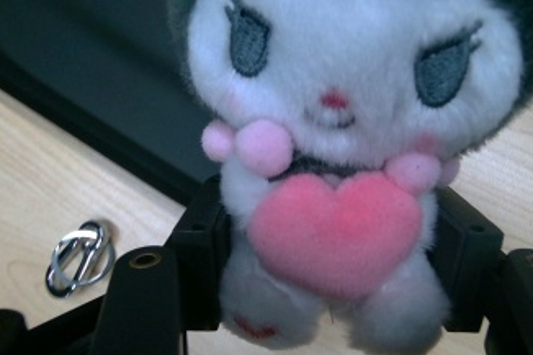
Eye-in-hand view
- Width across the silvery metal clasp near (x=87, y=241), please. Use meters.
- around 0.030 meters
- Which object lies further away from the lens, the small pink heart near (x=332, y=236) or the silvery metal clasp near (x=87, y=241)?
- the silvery metal clasp
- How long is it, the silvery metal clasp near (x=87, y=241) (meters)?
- around 0.044 meters
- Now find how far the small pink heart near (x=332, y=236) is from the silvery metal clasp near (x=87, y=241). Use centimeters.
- around 17.7 centimeters
